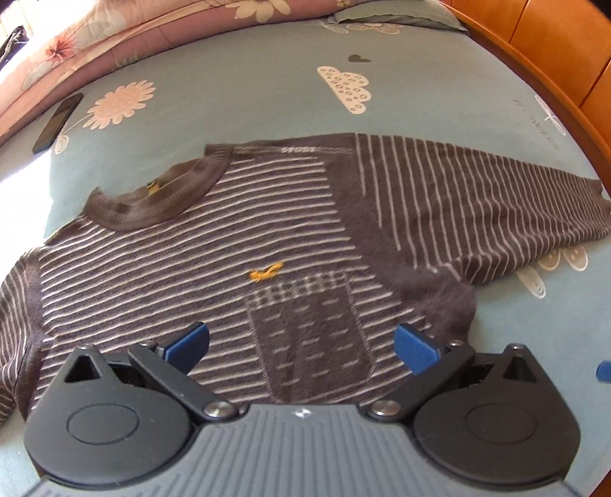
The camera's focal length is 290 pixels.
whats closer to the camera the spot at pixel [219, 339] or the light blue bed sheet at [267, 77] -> The spot at pixel [219, 339]
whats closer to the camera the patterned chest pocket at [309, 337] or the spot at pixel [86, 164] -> The patterned chest pocket at [309, 337]
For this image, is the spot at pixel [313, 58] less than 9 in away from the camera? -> No
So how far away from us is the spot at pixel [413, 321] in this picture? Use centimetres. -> 23.0 cm
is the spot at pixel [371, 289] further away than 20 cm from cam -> Yes
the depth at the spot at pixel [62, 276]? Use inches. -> 9.8 in
